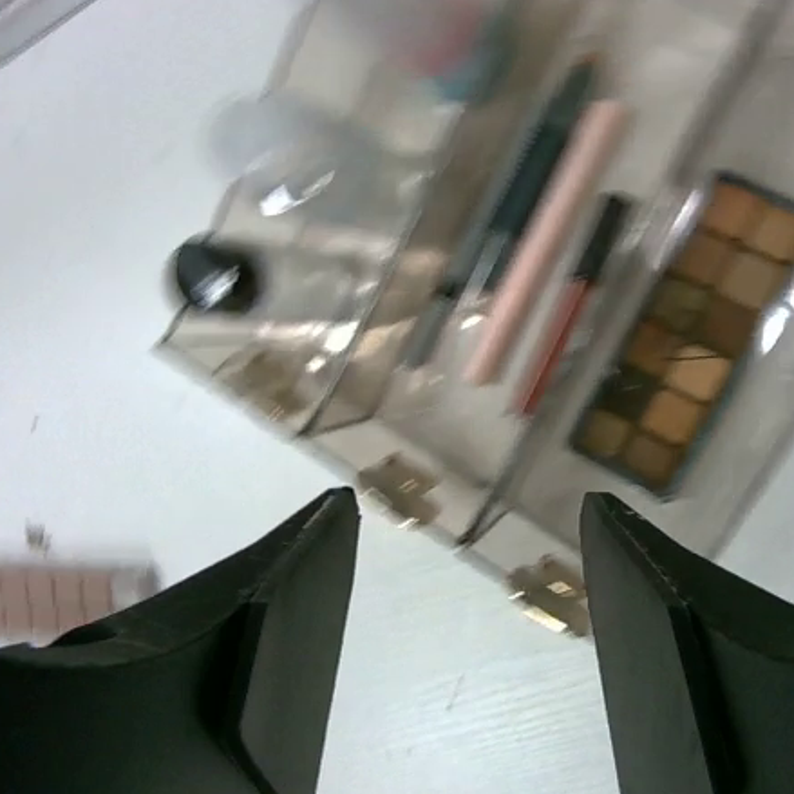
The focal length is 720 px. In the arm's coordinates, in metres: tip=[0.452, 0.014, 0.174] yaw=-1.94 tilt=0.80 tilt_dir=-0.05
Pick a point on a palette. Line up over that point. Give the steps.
Palette: pixel (642, 427)
Spot straight below the gripper: (593, 414)
Offset right in the picture: about 0.021 m
Offset up in the picture: about -0.006 m
Picture right, in the arm's axes = (cos(yaw), sin(yaw)) = (cos(-1.94), sin(-1.94)) = (-0.361, -0.933)
Picture up, in the arm's axes = (-sin(yaw), cos(yaw)) = (0.933, -0.361)
Move = offset right * picture right + offset up * picture up = 0.021 * (-0.361, -0.933) + (-0.006) * (0.933, -0.361) = (-0.013, -0.017) m
Goal = tip + move = (0.452, 0.014) + (-0.013, -0.017) = (0.439, -0.003) m
Distance to move = sqrt((-0.013)^2 + (-0.017)^2) = 0.021 m
Lined up before the move (within 0.02 m)? 0.021 >= 0.02, so no
